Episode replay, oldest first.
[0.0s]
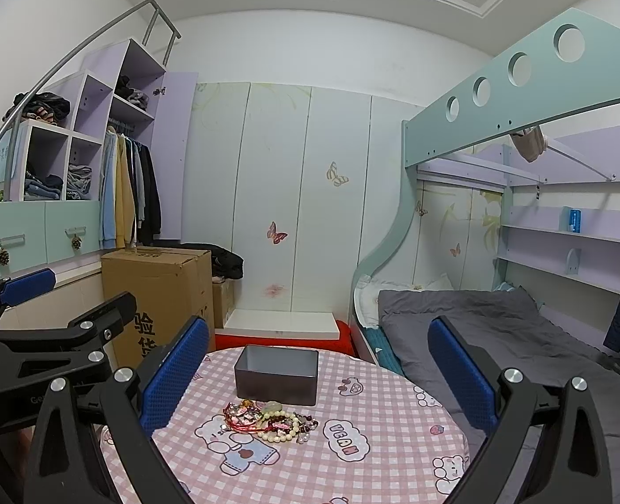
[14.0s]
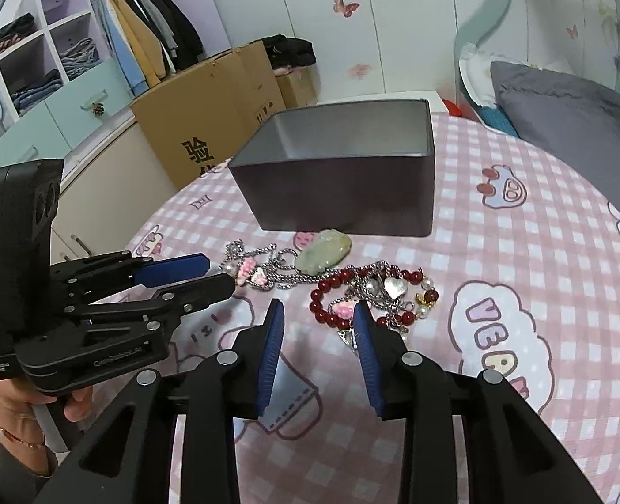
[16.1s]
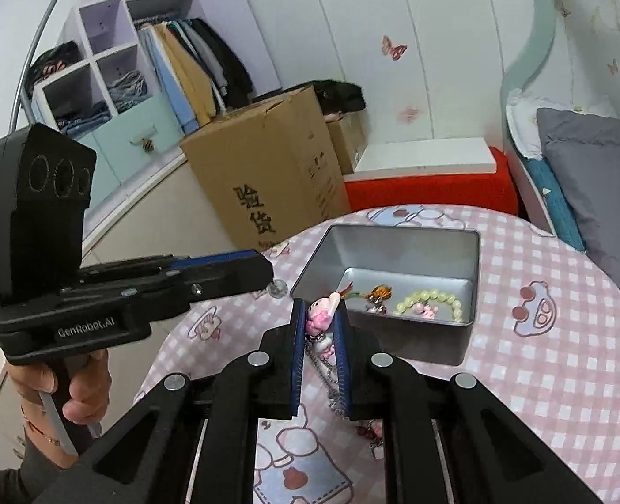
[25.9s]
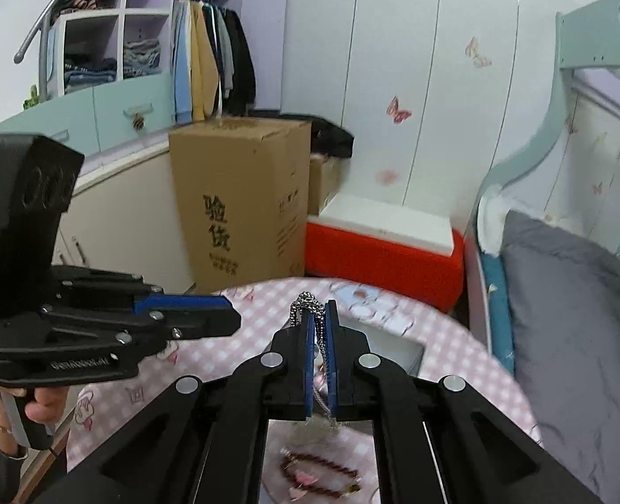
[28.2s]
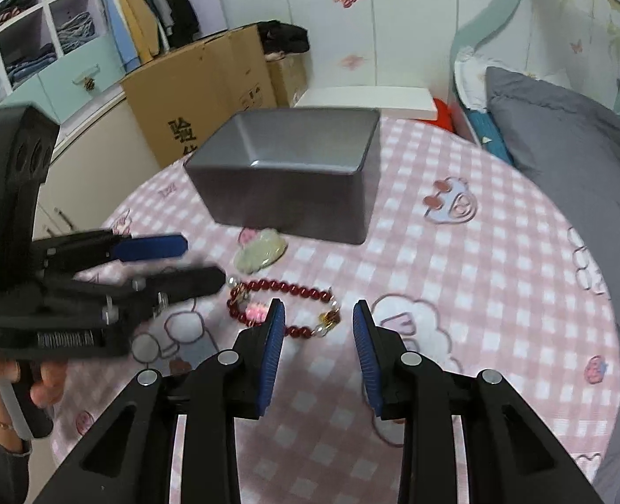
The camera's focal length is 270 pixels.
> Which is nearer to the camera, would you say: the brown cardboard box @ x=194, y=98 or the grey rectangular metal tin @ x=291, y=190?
the grey rectangular metal tin
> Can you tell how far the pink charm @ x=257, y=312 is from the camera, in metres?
The pink charm @ x=257, y=312 sits about 0.2 m away.
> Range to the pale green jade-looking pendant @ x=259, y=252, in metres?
Approximately 0.2 m.
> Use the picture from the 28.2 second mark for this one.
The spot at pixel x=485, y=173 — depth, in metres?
Looks like 0.2 m.
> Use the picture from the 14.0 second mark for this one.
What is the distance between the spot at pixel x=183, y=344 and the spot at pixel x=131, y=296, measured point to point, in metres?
Looks like 0.1 m.
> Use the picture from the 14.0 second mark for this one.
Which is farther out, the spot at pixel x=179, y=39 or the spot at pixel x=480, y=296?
That's the spot at pixel x=179, y=39.
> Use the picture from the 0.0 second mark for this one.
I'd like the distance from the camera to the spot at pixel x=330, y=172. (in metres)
1.6 m from the camera.
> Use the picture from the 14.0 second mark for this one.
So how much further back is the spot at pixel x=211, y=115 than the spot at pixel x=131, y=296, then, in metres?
It's 0.5 m farther away.
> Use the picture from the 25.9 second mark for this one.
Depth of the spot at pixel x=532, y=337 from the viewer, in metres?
That's 0.6 m.
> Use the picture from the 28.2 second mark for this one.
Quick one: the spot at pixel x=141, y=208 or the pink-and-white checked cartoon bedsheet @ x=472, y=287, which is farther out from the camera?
The spot at pixel x=141, y=208.
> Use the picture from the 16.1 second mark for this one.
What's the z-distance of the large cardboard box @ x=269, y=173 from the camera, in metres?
About 0.8 m from the camera.
